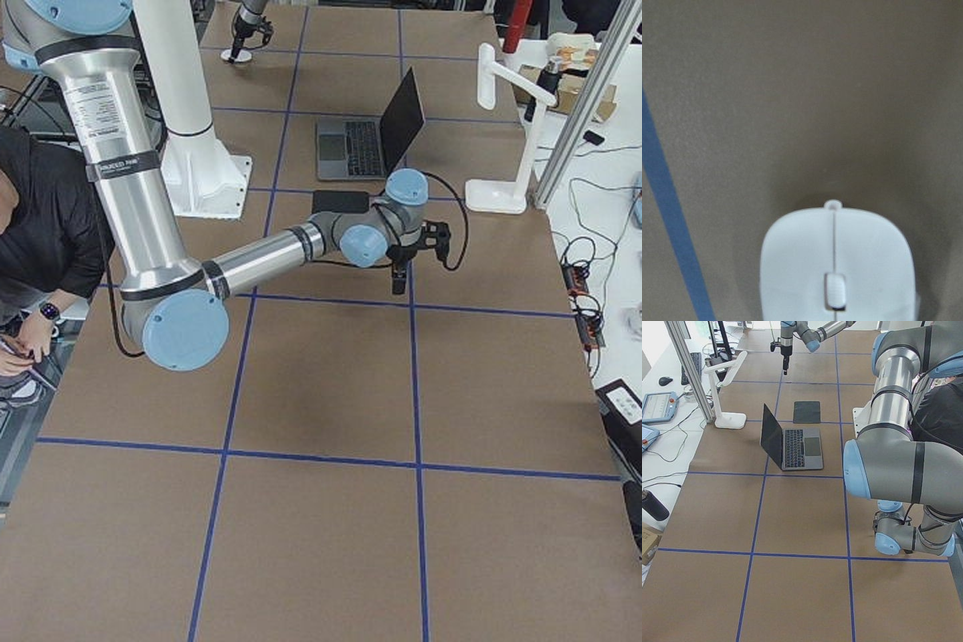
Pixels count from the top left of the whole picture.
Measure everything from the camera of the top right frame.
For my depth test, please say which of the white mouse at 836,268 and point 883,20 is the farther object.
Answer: The white mouse at 836,268
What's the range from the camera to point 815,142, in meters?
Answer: 0.112 meters
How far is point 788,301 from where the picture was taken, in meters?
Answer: 0.124 meters
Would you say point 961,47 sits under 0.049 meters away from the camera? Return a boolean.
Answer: False
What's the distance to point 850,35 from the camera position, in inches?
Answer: 3.6 inches
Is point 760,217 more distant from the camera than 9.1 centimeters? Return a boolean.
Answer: True
